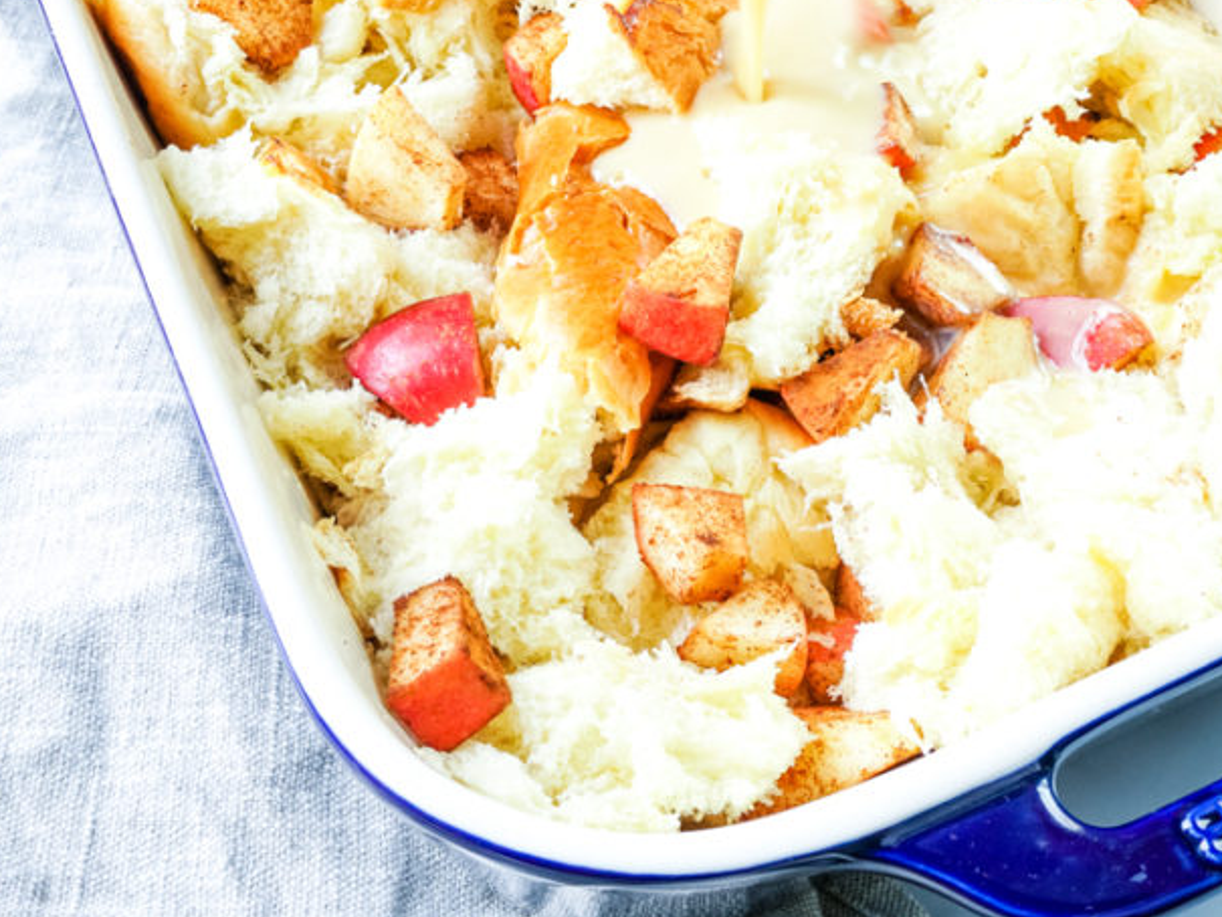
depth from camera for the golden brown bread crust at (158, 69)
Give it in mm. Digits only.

665

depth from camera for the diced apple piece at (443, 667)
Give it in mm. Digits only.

544

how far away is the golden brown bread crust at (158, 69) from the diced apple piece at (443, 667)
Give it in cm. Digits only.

18.3

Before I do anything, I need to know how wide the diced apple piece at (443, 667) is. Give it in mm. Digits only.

21

